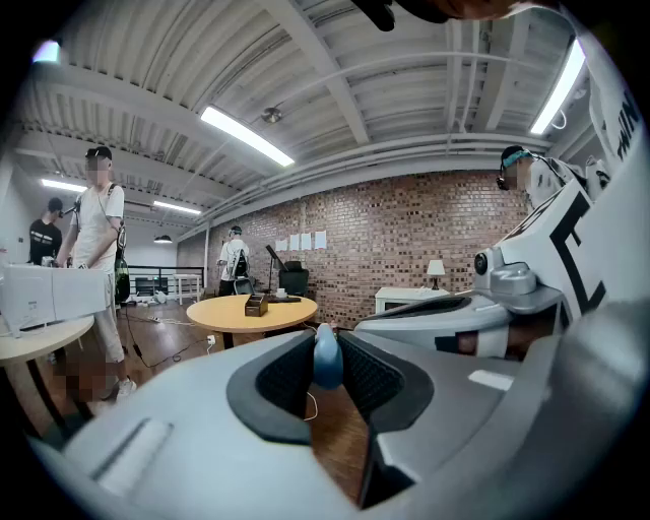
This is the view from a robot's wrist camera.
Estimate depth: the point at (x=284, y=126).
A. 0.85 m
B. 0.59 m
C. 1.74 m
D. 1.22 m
C. 1.74 m
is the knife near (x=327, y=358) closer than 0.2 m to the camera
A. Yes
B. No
A. Yes
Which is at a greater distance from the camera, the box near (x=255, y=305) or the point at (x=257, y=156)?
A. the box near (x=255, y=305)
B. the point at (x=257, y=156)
B. the point at (x=257, y=156)
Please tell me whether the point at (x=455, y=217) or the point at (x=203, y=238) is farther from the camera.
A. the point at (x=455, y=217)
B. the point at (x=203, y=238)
B. the point at (x=203, y=238)
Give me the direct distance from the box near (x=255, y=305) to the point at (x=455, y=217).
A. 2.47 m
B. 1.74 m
A. 2.47 m
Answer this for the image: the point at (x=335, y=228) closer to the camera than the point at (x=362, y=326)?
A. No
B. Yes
A. No
